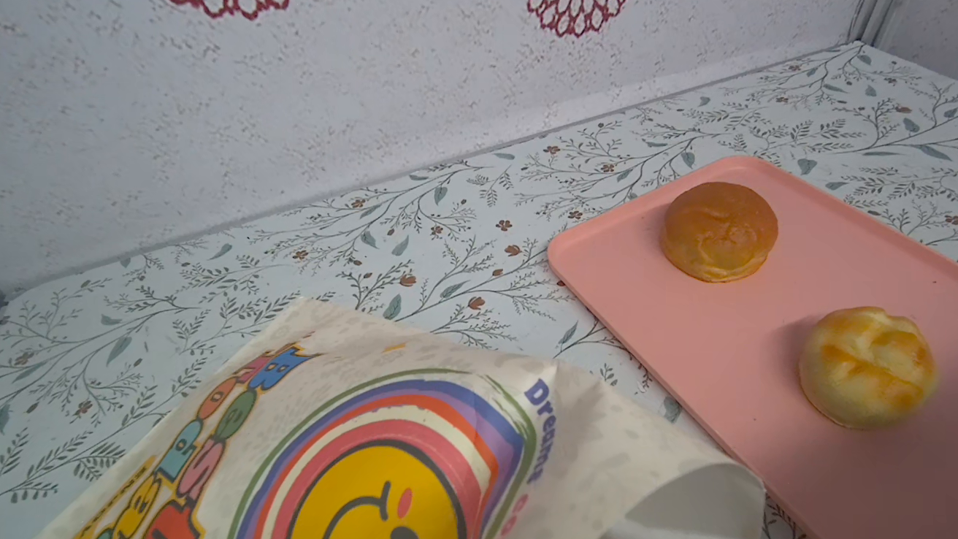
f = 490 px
Question: Starting at the paler bun @ (x=868, y=367) in the picture, would you move down or up to reach the darker bun @ (x=720, y=231)?
Answer: up

Question: Without touching the camera, which way should the paler bun @ (x=868, y=367) be moved sideways so that it's centred horizontally in the frame?
Answer: left

Question: Which side of the image should the darker bun @ (x=720, y=231) move toward to become horizontally centred?
Answer: left

Question: Would the darker bun @ (x=720, y=231) turn out too wide for fingers spreading to 2 in?
Answer: yep

